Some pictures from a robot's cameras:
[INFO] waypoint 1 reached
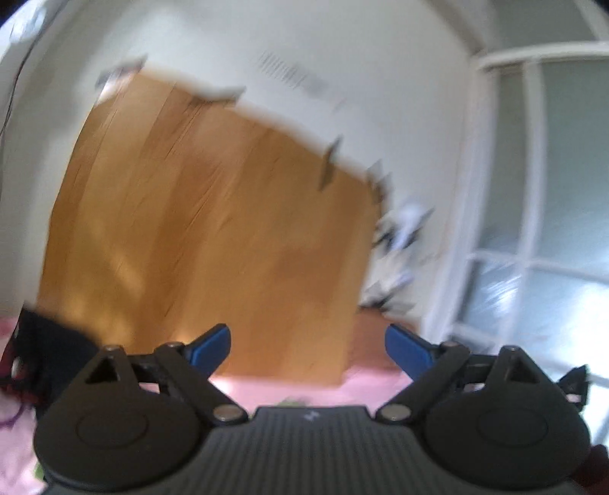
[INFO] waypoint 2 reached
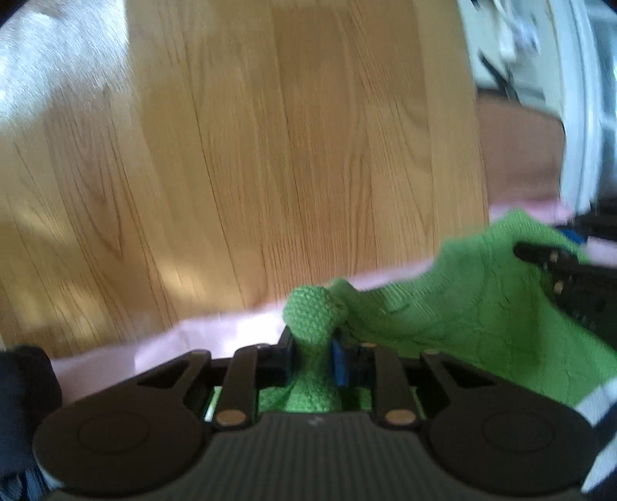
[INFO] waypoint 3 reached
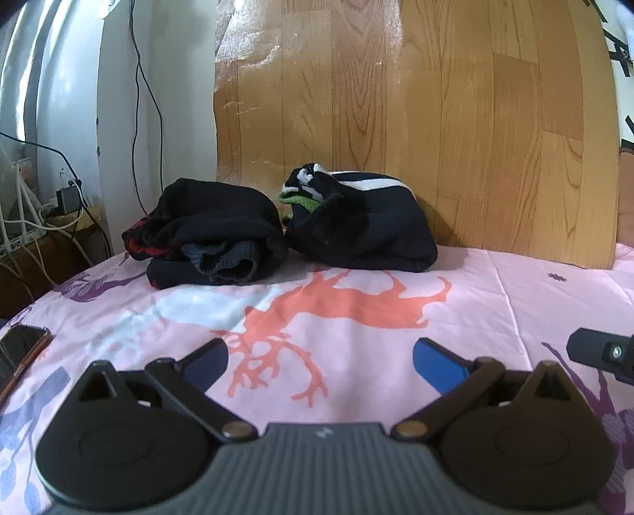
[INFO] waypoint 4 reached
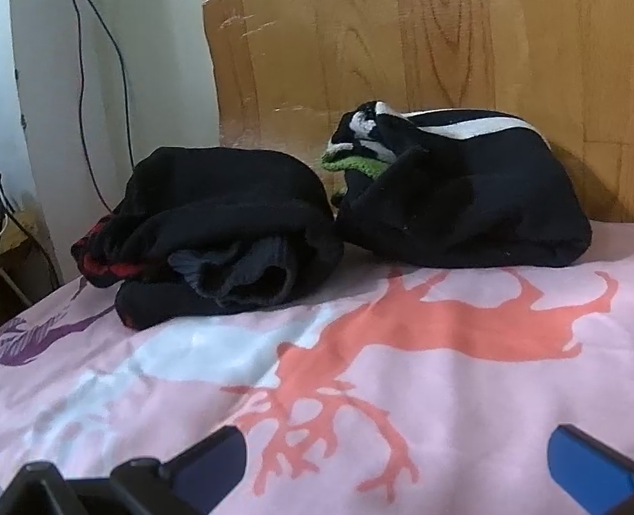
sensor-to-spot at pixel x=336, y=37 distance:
460 millimetres
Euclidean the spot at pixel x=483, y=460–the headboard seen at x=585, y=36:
389 millimetres
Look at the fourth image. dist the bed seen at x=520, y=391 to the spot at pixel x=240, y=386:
132 millimetres
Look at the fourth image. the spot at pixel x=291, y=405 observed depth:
208 millimetres
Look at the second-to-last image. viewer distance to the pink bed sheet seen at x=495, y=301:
270 millimetres
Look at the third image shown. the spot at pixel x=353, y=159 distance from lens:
450 millimetres
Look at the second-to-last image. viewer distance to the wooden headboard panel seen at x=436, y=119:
383 millimetres
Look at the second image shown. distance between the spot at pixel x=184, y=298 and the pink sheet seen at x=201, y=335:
51 millimetres
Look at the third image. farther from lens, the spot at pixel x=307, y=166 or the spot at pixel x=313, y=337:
the spot at pixel x=307, y=166
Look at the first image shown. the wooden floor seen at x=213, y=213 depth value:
543 millimetres
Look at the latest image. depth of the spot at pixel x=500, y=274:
299 millimetres
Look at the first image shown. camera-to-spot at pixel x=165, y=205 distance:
487 millimetres
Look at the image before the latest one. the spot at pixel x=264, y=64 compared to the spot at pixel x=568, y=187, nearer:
the spot at pixel x=568, y=187
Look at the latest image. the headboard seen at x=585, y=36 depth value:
358 millimetres
